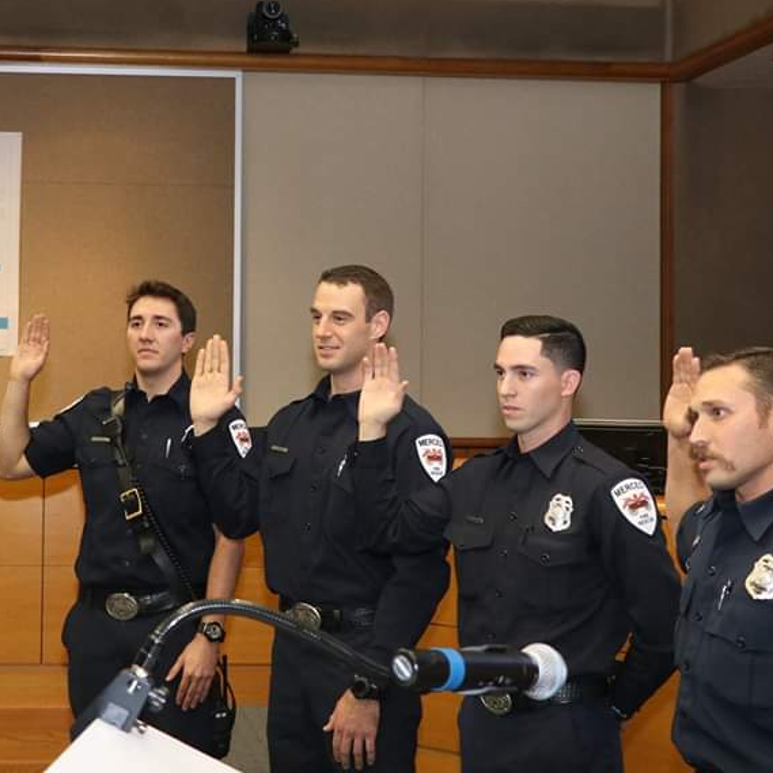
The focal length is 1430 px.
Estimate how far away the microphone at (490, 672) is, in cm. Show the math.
Edges: (390, 672), (567, 672)
Physical span parallel to the image plane: about 18.3 cm
Span in the image = 567 - 390 = 177 px
Depth = focal length * physical span / span in the image = 1430 * 18.3 / 177 = 147.8 cm
